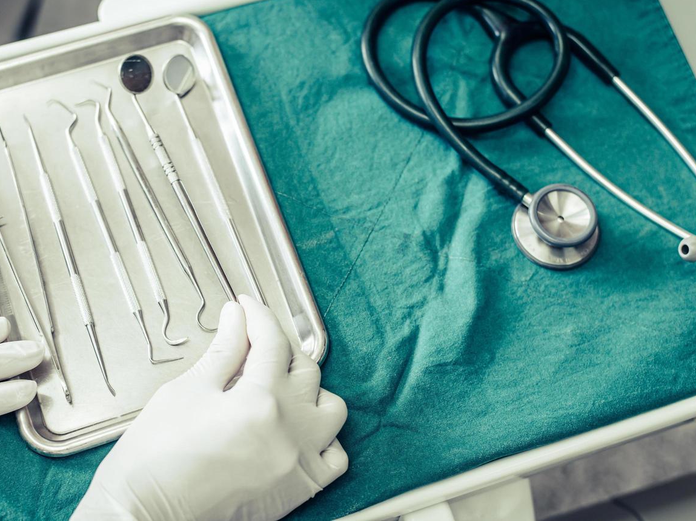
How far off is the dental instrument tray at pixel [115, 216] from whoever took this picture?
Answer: Roughly 53.7 cm
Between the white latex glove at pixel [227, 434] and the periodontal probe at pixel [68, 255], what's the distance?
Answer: Roughly 13.9 cm
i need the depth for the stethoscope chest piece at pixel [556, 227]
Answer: Roughly 52.9 cm
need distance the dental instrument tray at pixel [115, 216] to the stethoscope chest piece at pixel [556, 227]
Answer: Roughly 25.5 cm
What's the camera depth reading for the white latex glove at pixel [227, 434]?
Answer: Roughly 47.7 cm
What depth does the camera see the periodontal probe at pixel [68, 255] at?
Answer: Roughly 52.2 cm
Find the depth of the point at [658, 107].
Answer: Roughly 57.7 cm
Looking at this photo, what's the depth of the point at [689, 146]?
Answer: Roughly 56.9 cm
